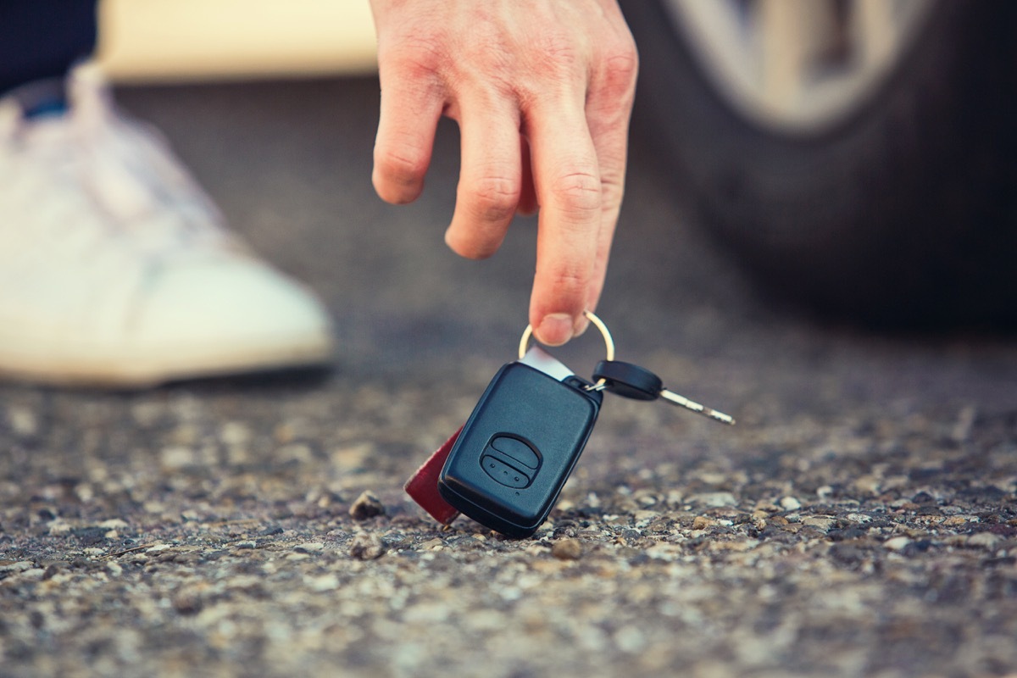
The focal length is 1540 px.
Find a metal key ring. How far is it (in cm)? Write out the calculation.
Location: (591, 319)
Opposite edges: (519, 340), (610, 335)
Size in the image = √((610 − 519)² + (340 − 335)²) = 91 px
Real size ≈ 3.3 cm
Distance = focal length × real size / size in the image = 1540 × 3.3 / 91 = 55.8 cm
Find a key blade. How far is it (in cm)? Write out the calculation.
Location: (697, 407)
Opposite edges: (660, 392), (733, 423)
Size in the image = √((733 − 660)² + (423 − 392)²) = 79 px
Real size ≈ 2.8 cm
Distance = focal length × real size / size in the image = 1540 × 2.8 / 79 = 54.6 cm
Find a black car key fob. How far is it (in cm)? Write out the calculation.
Location: (519, 444)
Opposite edges: (477, 521), (564, 367)
Size in the image = √((564 − 477)² + (521 − 367)²) = 177 px
Real size ≈ 6.0 cm
Distance = focal length × real size / size in the image = 1540 × 6.0 / 177 = 52.2 cm
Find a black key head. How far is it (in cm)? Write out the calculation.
Location: (629, 380)
Opposite edges: (594, 369), (662, 389)
Size in the image = √((662 − 594)² + (389 − 369)²) = 71 px
Real size ≈ 2.5 cm
Distance = focal length × real size / size in the image = 1540 × 2.5 / 71 = 54.2 cm
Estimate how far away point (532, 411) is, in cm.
52.5
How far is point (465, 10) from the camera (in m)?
0.531
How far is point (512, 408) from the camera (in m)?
0.524
